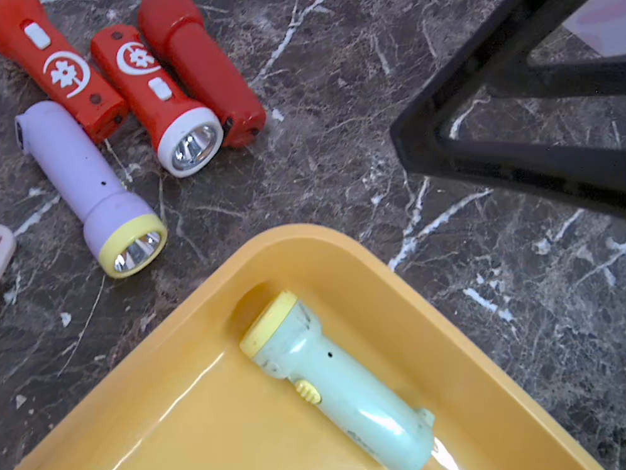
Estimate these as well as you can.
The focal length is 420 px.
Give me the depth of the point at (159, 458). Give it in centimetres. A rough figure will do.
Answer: 22 cm
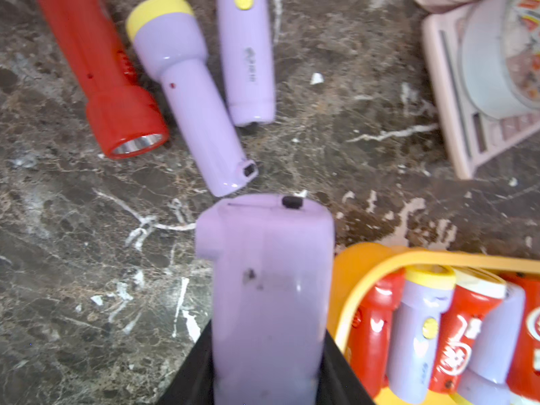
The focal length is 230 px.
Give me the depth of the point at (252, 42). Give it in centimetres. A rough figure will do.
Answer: 15 cm
